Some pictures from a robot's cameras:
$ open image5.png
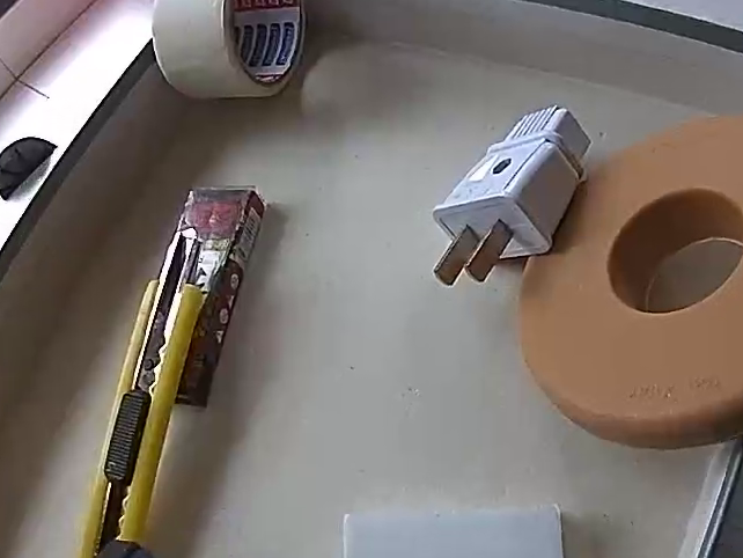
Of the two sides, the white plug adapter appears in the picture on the right.
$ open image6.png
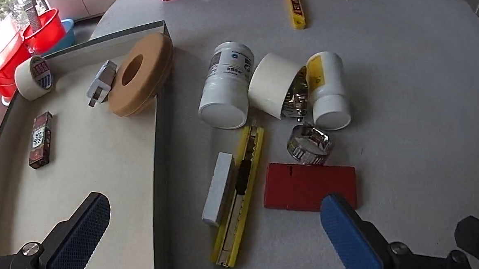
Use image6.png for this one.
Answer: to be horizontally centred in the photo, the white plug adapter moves right.
